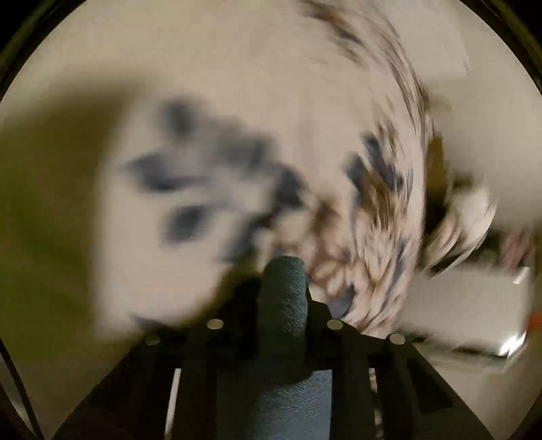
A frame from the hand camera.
between the point at (330, 214) and the point at (367, 185) which is further from camera
Answer in a sentence. The point at (367, 185) is the more distant one.
What's the distance between the point at (367, 185) and the point at (305, 249), in inches? Roughly is fine. Tell me briefly. Roughly 4 inches in a straight line.
At what distance from the camera does the point at (207, 310) appear, in inches? Roughly is fine. Answer in a sentence. The point at (207, 310) sits about 3 inches away.
How far is the point at (221, 135) from me, looking through this camera, in inches? Roughly is fine. Answer in a sentence. It's about 3 inches away.
Is the point at (305, 249) or is the point at (244, 122) the farther one from the camera? Answer in a sentence. The point at (305, 249) is more distant.
Let me know the depth of the point at (334, 116). Use inches. Roughly is fine. Answer in a sentence. The camera is 5 inches from the point at (334, 116).
From the point at (207, 310), how far is the point at (221, 135), in inches? Roughly is fine. Tell me briefly. About 3 inches, straight-line.
